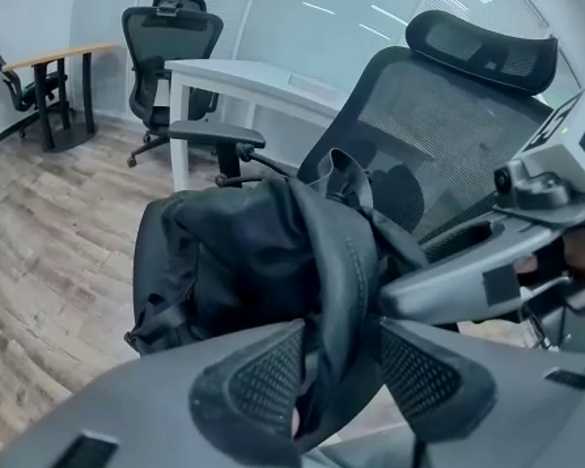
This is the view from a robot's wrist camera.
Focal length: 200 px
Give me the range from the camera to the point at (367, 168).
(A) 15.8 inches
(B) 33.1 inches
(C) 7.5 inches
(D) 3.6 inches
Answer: (A) 15.8 inches
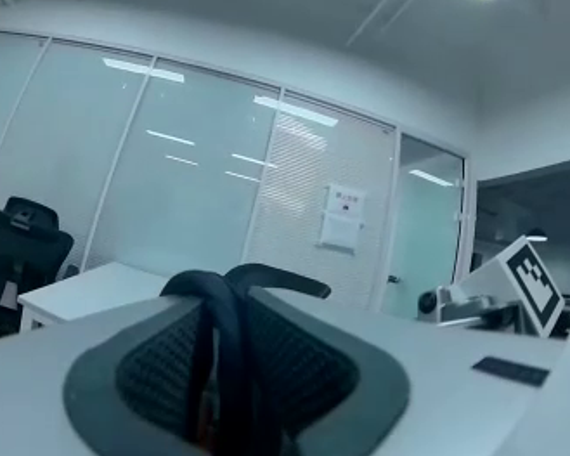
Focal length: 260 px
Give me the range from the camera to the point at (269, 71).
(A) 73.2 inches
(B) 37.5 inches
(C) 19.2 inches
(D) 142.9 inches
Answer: (A) 73.2 inches
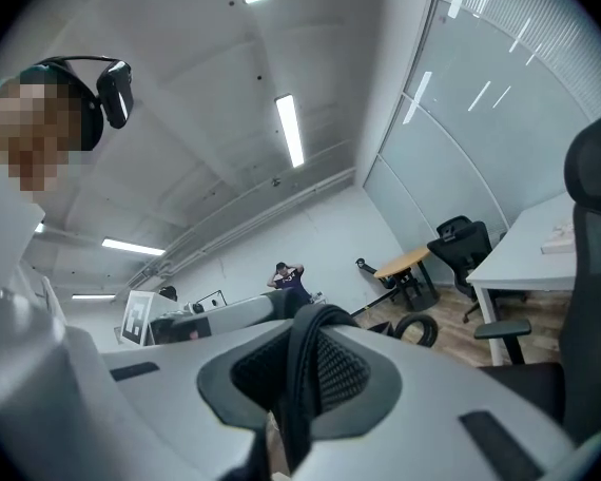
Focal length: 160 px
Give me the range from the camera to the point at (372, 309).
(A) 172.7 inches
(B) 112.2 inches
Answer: (B) 112.2 inches
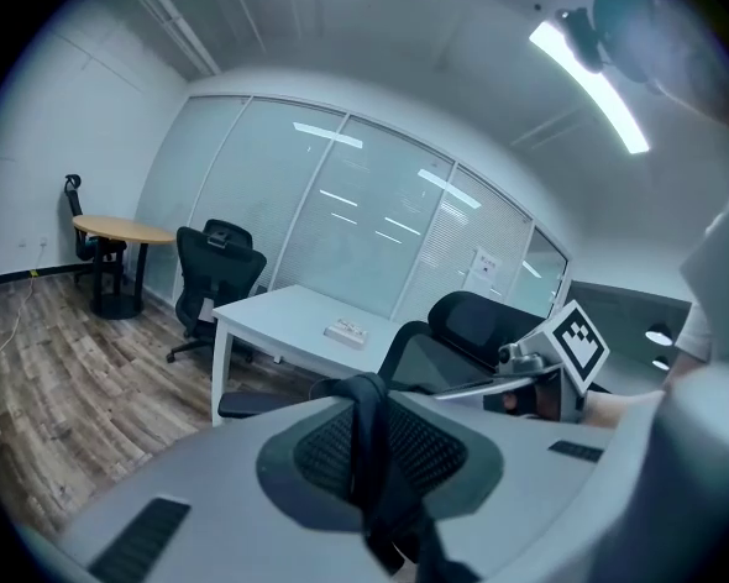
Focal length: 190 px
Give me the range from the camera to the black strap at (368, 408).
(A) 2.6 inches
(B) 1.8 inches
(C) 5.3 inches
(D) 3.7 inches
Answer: (D) 3.7 inches
